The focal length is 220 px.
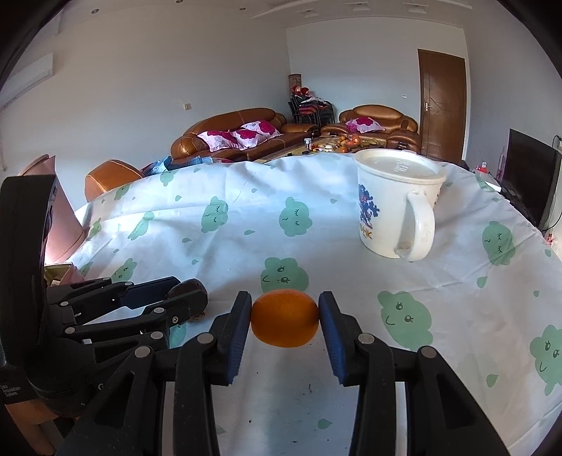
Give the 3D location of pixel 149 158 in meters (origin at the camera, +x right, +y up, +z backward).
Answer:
(-1.625, 1.013, -2.113)

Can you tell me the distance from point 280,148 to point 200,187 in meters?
2.414

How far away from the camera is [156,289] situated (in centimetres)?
15.0

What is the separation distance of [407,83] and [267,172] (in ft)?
13.216

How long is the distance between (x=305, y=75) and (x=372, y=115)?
1728mm

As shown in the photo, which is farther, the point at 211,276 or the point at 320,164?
the point at 320,164

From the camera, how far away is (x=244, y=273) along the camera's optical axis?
0.212m

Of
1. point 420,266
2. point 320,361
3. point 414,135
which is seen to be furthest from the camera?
point 414,135

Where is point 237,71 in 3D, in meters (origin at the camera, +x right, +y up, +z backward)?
(-0.731, 2.734, -2.596)

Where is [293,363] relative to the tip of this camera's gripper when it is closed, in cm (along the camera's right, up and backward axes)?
(0.6, -5.0, -0.6)

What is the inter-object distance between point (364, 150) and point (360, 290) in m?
0.149

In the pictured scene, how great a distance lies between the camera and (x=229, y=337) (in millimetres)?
78

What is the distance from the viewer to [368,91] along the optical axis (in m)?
2.967

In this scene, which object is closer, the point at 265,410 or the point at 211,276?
the point at 265,410

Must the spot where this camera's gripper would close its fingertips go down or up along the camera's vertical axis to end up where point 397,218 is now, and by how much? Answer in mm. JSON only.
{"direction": "up", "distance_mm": 58}

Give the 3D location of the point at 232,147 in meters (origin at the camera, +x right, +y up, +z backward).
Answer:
(-0.570, 1.044, -2.194)

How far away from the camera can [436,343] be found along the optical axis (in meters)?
0.124

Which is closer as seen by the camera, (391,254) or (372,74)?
(391,254)

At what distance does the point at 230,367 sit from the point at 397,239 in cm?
18.6

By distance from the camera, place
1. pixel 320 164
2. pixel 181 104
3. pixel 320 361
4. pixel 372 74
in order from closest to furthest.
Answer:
pixel 320 361, pixel 320 164, pixel 181 104, pixel 372 74

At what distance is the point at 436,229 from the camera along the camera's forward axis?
0.219 m

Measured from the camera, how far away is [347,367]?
0.064 metres

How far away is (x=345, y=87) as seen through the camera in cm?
315.2

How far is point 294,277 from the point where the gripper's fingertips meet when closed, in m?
0.073

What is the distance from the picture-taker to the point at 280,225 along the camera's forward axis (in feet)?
0.920

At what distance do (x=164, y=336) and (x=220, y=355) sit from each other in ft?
0.128

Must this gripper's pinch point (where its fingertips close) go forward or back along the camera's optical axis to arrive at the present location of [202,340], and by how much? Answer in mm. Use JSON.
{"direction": "back", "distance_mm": 56}
